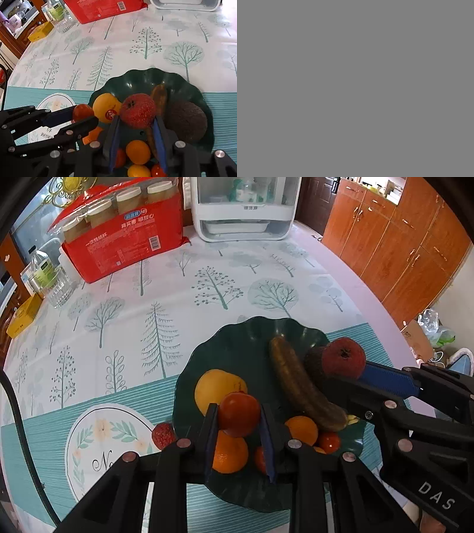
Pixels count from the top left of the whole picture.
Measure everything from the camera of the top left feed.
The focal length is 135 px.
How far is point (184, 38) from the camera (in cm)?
32.7
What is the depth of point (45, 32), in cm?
58.4
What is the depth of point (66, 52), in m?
0.429
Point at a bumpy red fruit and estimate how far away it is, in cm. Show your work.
Pixel: (138, 110)
Endpoints: (131, 127), (145, 94)
Apparent size = √((145 - 131)² + (127 - 94)²) = 36 px
Real size ≈ 3.2 cm
Depth = focal length × real size / apparent size = 135 × 3.2 / 36 = 12.0 cm
